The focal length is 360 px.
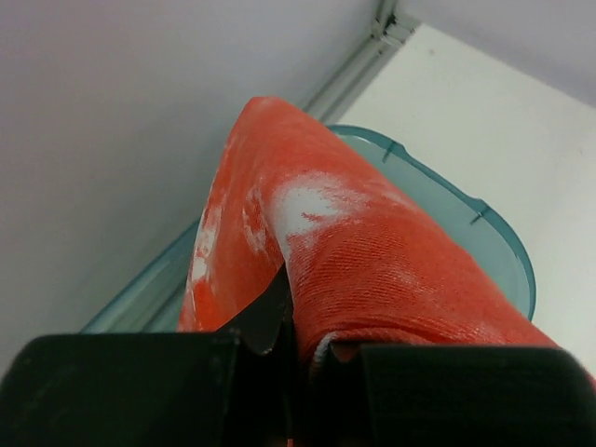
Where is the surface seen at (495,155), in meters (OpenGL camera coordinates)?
(0.235, 0.084, -0.439)

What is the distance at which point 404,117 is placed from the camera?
45.6 cm

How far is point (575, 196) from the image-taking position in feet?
1.379

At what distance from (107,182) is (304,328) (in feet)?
0.833

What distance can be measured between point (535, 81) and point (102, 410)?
2.009ft

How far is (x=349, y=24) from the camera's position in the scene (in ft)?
1.629

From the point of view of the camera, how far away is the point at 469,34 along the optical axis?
20.44 inches

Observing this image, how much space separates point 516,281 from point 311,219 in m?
0.257

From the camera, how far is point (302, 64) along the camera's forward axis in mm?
442

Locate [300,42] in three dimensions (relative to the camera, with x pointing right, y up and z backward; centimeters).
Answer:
(-0.3, 20.5, -40.8)

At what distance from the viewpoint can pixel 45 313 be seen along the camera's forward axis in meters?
0.299

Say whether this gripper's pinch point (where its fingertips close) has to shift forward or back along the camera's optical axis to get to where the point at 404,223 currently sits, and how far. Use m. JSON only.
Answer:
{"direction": "back", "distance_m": 0.050}

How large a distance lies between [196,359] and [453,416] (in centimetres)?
2.3

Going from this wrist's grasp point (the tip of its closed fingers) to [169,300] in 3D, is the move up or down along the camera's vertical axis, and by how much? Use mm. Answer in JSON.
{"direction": "down", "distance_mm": 49}

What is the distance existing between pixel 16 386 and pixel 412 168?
332 mm

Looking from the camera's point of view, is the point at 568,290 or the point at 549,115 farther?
the point at 549,115

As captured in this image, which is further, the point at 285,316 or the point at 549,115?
the point at 549,115

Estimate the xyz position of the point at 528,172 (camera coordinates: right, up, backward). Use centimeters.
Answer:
(27.0, 6.1, -43.1)

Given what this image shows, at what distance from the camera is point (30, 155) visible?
0.212 meters

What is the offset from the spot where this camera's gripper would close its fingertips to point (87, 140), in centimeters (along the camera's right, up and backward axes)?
(-14.4, 7.5, -9.1)

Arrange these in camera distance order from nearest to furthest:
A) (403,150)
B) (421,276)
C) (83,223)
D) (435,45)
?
(421,276) < (83,223) < (403,150) < (435,45)

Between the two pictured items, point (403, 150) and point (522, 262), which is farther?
point (403, 150)

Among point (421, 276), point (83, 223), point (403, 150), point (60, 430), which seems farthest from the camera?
point (403, 150)

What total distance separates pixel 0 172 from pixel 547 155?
0.532 metres

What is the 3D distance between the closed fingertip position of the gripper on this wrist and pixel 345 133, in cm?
22.0

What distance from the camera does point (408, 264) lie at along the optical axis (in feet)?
0.281

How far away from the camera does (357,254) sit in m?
0.090
